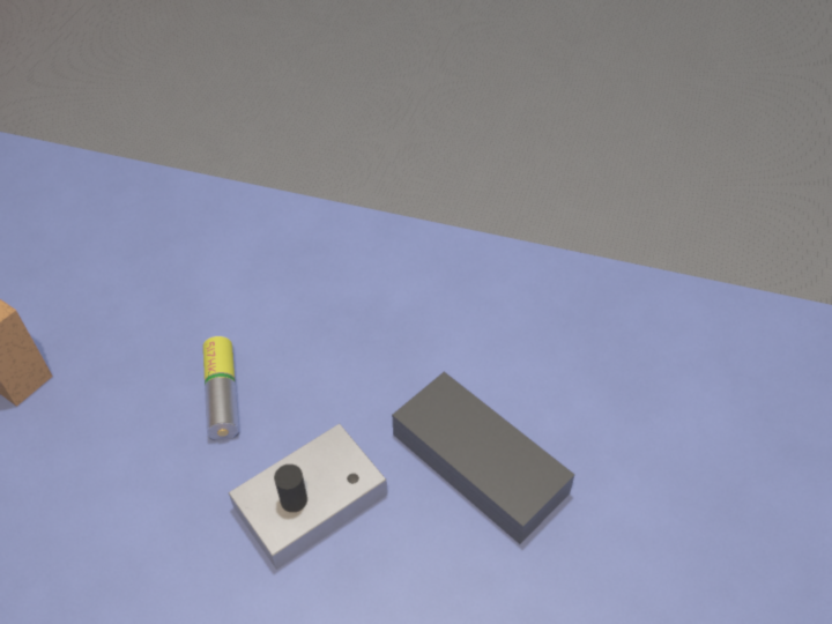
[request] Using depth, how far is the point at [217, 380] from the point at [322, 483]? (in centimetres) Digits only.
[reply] 9.6
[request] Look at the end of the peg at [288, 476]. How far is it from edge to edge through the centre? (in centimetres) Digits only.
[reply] 1.5
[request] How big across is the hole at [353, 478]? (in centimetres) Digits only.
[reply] 0.7
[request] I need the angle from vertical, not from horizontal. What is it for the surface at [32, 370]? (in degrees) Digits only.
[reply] 0
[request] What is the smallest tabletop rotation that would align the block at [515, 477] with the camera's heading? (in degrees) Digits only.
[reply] 44
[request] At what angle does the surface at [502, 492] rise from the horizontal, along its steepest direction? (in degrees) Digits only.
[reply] 0
